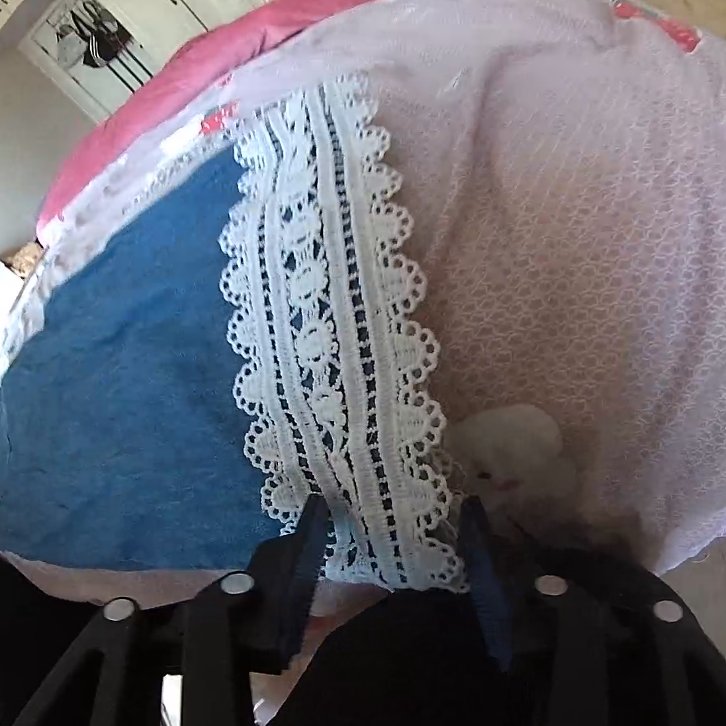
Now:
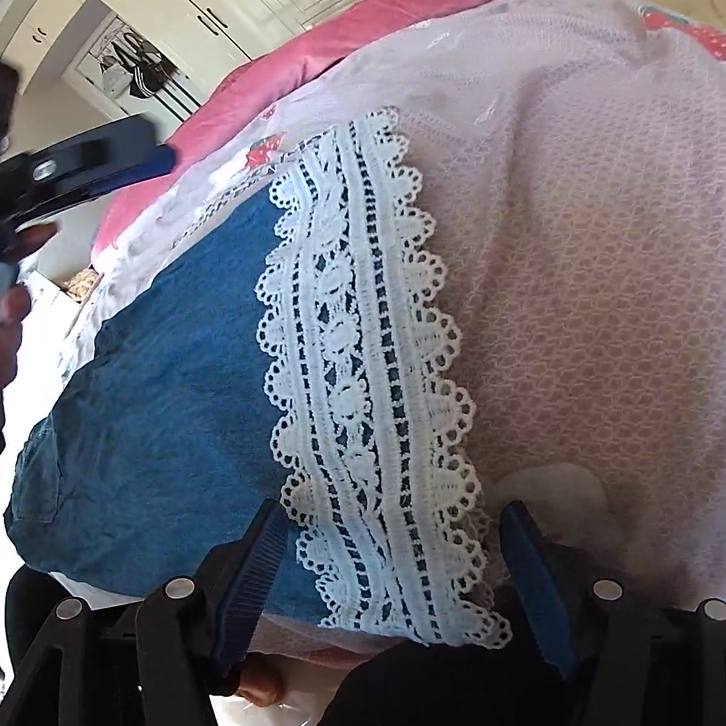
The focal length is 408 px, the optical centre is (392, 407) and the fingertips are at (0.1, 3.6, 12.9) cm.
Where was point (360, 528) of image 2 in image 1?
[326, 471]
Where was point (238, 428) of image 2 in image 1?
[200, 378]
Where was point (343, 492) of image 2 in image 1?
[308, 435]
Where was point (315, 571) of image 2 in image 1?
[280, 519]
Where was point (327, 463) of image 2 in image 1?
[292, 407]
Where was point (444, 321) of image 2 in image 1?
[410, 267]
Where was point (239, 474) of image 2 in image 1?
[201, 425]
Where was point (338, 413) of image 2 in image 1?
[304, 357]
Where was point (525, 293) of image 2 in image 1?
[485, 246]
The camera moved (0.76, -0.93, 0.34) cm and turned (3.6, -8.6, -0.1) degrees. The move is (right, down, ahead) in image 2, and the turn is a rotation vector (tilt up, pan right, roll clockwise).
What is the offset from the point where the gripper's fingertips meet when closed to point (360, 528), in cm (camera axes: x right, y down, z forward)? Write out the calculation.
Match in image 1: (326, 471)
Lens distortion: too large to triangulate
Depth ≈ 11.6 cm
Right of the camera ≈ -0.9 cm
Down from the camera ≈ 3.6 cm
Offset = (right, down, depth) - fingertips = (-0.9, 3.6, 11.6) - (0.1, 3.6, 12.9) = (-1.0, 0.0, -1.3) cm
If I closed now, would that point be between the fingertips? yes
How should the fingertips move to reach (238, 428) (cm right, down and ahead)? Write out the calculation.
Match in image 1: (200, 378)
Lens distortion: too large to triangulate
Depth ≈ 15.6 cm
Right of the camera ≈ -6.2 cm
Down from the camera ≈ 0.9 cm
Offset = (right, down, depth) - fingertips = (-6.2, 0.9, 15.6) - (0.1, 3.6, 12.9) = (-6.3, -2.7, 2.7) cm
If I closed now, would that point be between the fingertips? no
